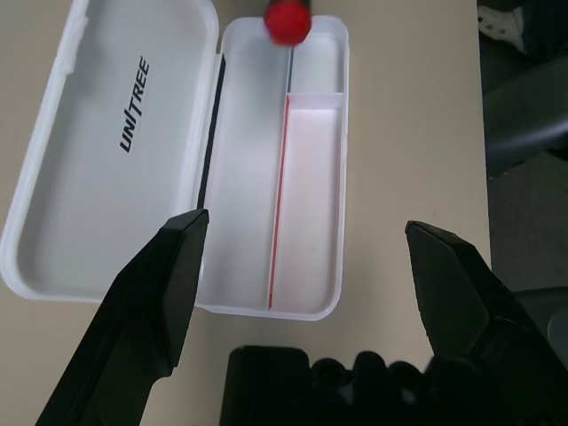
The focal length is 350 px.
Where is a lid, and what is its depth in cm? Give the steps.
Pixel: (113, 155)
Edges: (36, 125), (200, 172)
Apparent span = √((200 - 36)² + (172 - 125)²) = 171 px
True span ≈ 8.9 cm
Distance = focal length × true span / apparent span = 350 × 8.9 / 171 = 18.2 cm
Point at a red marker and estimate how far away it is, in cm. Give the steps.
Pixel: (287, 17)
Edges: (265, 23), (311, 23)
Apparent span = 311 - 265 = 46 px
True span ≈ 2.3 cm
Distance = focal length × true span / apparent span = 350 × 2.3 / 46 = 17.5 cm
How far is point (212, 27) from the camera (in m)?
0.235
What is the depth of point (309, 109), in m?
0.225
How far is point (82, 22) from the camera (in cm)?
14.9
